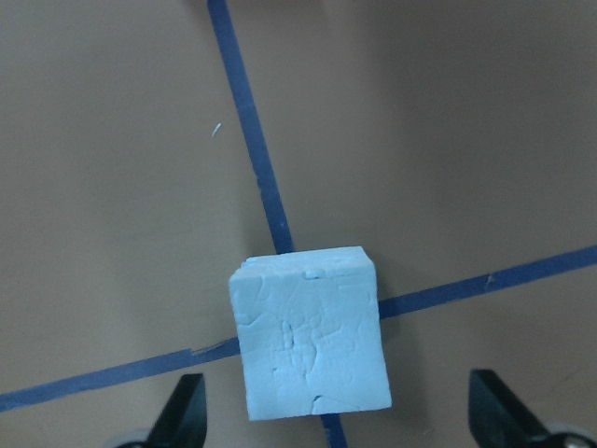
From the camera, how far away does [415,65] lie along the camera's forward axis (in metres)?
0.221

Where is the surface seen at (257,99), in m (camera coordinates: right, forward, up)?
(-0.022, 0.224, 0.065)

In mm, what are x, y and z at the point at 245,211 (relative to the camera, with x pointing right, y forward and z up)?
(-29, 229, 8)

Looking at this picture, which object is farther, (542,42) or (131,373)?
(131,373)

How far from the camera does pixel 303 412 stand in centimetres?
17.5

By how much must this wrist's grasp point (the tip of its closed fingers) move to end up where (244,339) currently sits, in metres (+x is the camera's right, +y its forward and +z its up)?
(-0.035, 0.013, 0.012)

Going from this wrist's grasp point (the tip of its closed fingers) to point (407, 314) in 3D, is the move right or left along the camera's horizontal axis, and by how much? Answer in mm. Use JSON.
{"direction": "right", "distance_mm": 44}

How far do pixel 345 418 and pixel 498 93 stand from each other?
0.191 meters

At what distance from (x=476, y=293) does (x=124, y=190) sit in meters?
0.195

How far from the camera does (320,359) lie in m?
0.174

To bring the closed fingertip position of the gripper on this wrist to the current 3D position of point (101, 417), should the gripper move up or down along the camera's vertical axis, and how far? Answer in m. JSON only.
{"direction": "down", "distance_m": 0.050}

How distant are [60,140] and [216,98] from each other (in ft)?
0.283

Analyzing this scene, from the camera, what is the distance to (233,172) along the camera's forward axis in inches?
8.96

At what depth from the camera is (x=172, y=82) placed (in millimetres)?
224

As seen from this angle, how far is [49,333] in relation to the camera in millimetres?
238

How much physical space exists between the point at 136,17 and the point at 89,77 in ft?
0.130

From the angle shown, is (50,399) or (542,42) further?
(50,399)

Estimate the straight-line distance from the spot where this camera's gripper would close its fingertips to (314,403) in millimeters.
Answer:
23

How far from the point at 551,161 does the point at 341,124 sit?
110 millimetres

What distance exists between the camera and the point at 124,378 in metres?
0.239

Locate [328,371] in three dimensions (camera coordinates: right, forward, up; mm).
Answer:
(11, 174, -58)

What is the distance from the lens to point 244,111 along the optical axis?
22.5 cm

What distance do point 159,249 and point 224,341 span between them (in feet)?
0.199

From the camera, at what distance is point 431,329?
0.232 m
